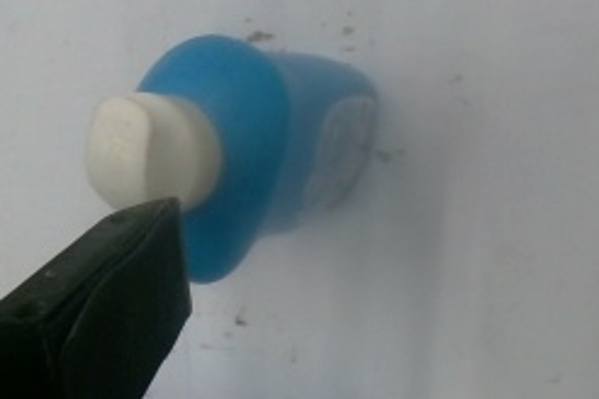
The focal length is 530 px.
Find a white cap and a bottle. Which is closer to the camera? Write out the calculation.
White cap: pixel (154, 144), depth ≈ 12.3 cm
Bottle: pixel (237, 135), depth ≈ 14.7 cm
Compare the depths: 12.3 < 14.7
Closer to the camera: white cap
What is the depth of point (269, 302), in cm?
34.0
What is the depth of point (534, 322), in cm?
30.8
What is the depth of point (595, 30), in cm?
28.0
